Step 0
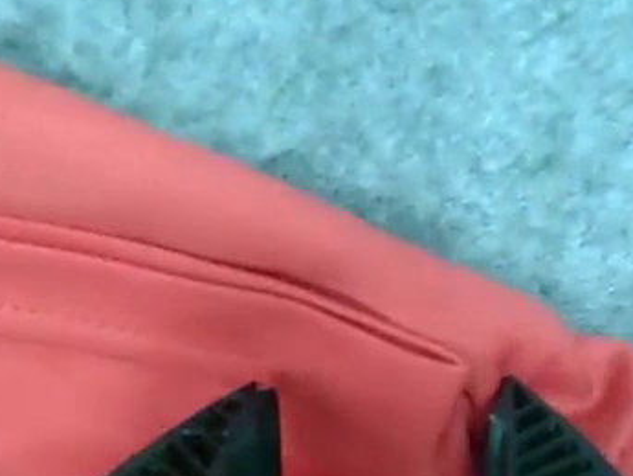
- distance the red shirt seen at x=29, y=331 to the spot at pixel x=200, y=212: 0.035 meters
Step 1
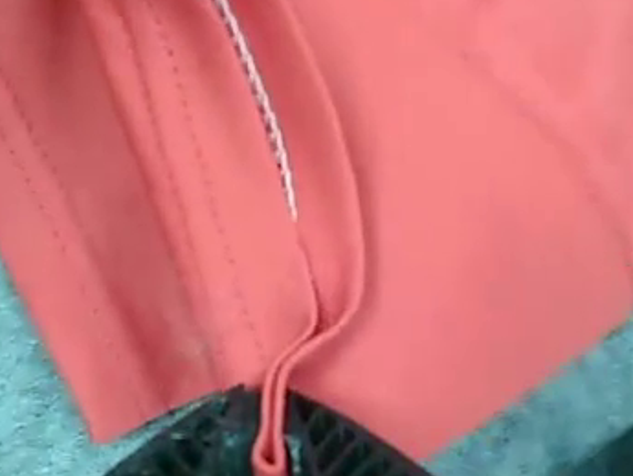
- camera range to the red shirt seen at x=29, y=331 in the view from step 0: 0.130 meters
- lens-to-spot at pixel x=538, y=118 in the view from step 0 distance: 0.118 meters
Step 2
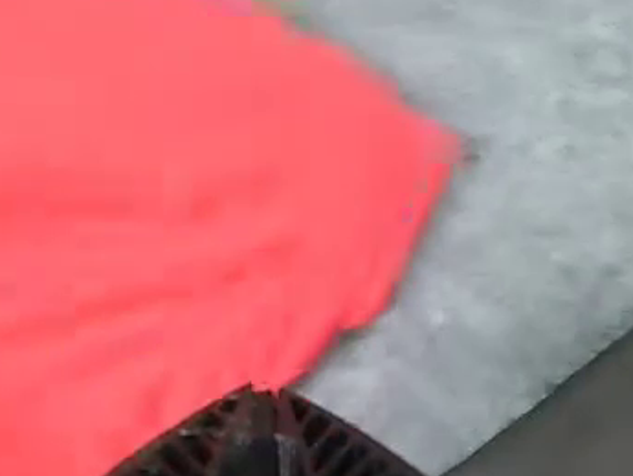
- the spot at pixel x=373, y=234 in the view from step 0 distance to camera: 0.122 meters
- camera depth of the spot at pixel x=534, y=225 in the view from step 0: 0.125 meters
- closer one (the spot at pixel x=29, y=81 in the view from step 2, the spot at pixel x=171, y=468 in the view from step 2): the spot at pixel x=171, y=468 in the view from step 2
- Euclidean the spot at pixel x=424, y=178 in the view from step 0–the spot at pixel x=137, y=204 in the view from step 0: 0.042 meters
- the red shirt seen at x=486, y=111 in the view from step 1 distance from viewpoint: 0.169 meters
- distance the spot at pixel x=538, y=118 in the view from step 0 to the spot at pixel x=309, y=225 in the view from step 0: 0.035 meters
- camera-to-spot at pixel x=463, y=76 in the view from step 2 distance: 0.218 meters
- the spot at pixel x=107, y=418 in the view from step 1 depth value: 0.171 meters
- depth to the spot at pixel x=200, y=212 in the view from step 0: 0.118 meters
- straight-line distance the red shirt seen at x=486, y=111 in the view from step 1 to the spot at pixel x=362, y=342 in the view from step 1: 0.053 meters
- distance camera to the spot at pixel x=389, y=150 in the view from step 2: 0.216 meters
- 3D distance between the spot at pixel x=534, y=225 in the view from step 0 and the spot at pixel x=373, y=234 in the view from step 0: 0.025 meters
